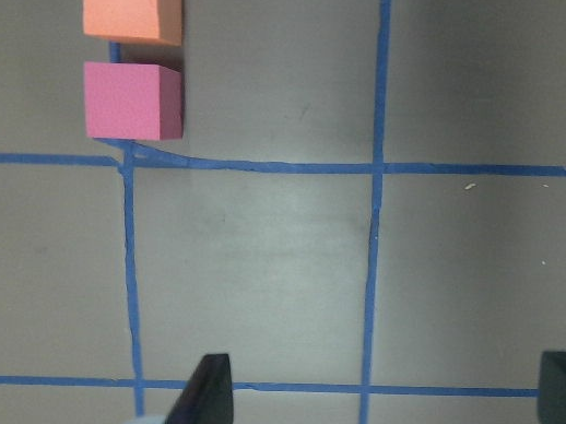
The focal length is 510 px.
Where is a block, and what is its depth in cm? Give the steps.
Pixel: (126, 10)
Endpoints: (83, 12), (181, 12)
Apparent span = 181 - 83 = 98 px
Real span ≈ 7.8 cm
Depth = focal length × real span / apparent span = 510 × 7.8 / 98 = 40.6 cm
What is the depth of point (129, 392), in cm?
52.3
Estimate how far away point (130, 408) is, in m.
0.527
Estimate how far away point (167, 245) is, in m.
0.494
